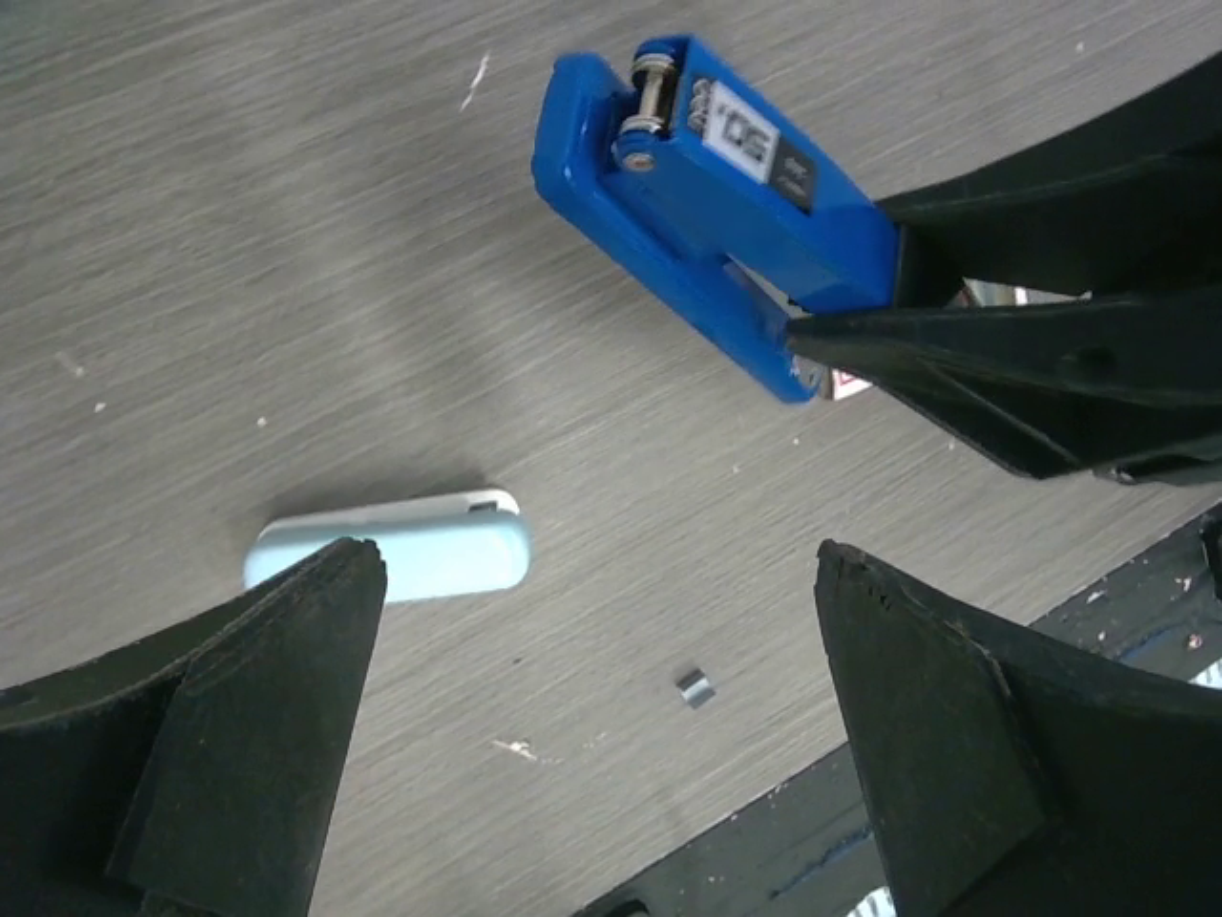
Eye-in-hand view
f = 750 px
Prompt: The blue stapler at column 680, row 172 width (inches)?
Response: My estimate is 1.9in.

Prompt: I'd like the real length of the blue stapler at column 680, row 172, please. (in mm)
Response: Around 89mm long.

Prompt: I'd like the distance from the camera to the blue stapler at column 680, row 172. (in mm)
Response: Estimated at 143mm.

